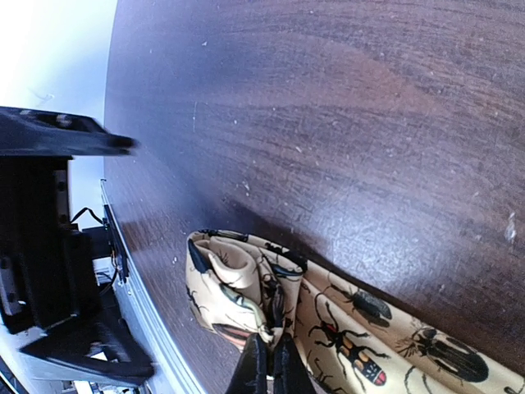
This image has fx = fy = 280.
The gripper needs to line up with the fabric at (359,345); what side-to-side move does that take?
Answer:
0.027 m right
